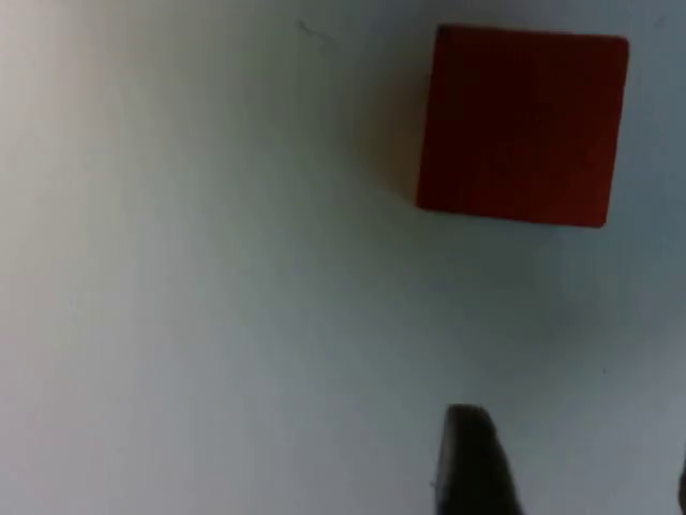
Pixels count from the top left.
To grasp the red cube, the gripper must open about 1.9 inches.
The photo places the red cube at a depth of 6.8 inches.
